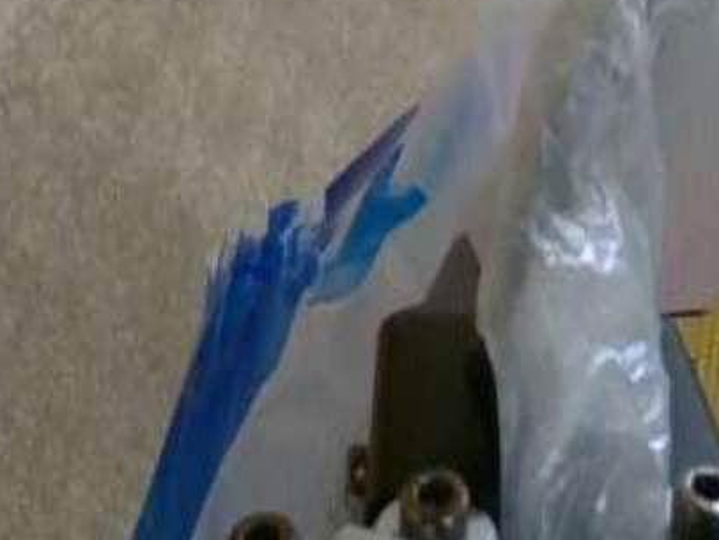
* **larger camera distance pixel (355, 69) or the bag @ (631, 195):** pixel (355, 69)
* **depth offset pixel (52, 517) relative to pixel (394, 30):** -0.273 m
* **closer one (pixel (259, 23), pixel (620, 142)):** pixel (620, 142)
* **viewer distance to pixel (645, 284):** 0.110 m
